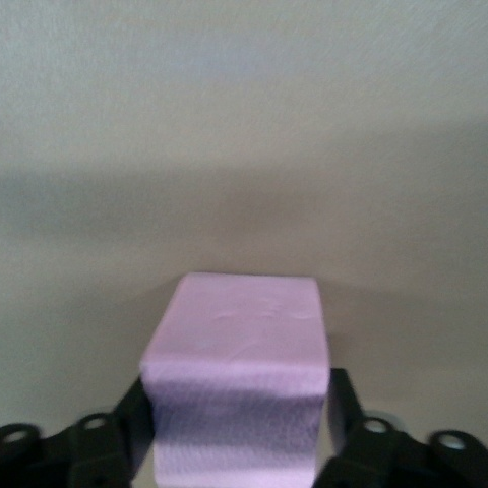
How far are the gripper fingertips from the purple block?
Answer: About 4.8 cm from the purple block.
